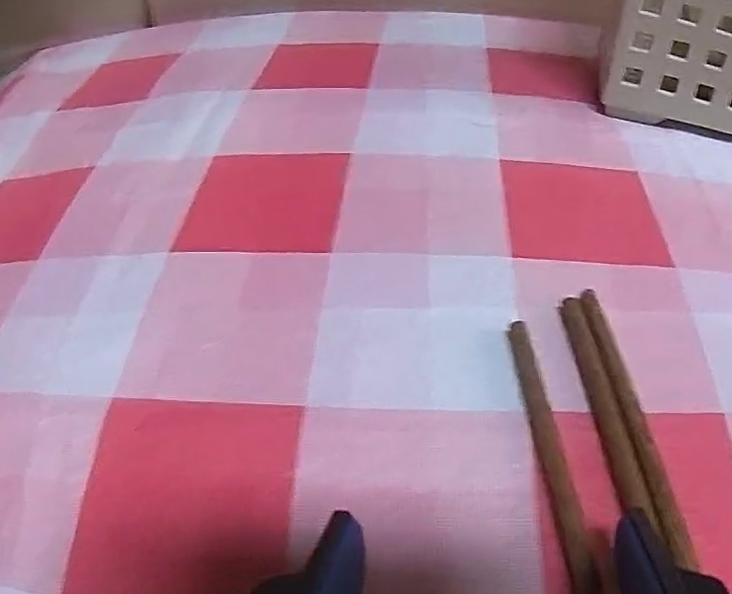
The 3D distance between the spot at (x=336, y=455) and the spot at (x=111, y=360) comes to 7.6 centimetres.
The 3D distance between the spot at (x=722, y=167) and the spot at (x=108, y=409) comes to 25.0 centimetres.
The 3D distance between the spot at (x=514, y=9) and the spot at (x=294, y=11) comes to 13.5 centimetres.
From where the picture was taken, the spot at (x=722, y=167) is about 22.9 centimetres away.
